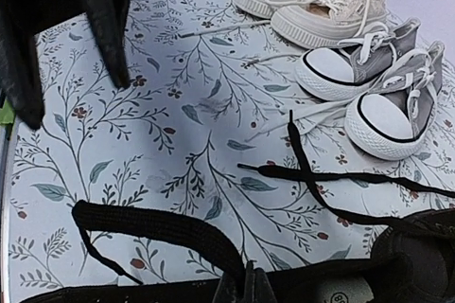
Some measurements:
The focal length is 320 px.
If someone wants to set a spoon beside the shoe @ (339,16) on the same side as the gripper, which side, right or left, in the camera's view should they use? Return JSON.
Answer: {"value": "left"}
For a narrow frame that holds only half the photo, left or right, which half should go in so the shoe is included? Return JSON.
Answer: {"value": "right"}
